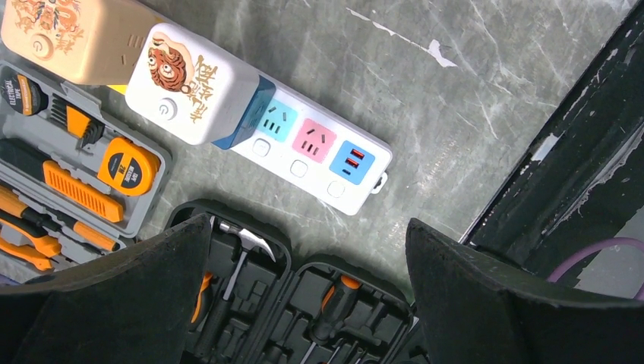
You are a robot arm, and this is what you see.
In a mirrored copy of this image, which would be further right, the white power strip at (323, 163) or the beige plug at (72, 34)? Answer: The beige plug.
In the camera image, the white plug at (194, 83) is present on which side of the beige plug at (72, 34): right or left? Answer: Right.
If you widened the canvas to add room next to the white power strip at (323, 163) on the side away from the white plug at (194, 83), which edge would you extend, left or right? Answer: Right.
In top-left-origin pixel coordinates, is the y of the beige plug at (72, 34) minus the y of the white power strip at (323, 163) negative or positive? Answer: Negative.
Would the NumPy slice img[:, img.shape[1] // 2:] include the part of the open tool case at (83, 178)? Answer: No.
